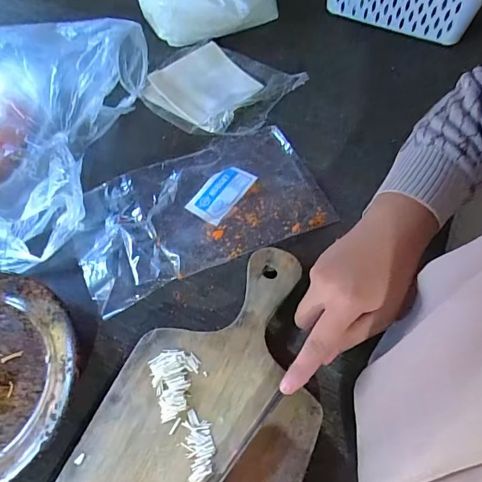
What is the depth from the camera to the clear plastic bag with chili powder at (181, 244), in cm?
41.8
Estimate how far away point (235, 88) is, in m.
0.492
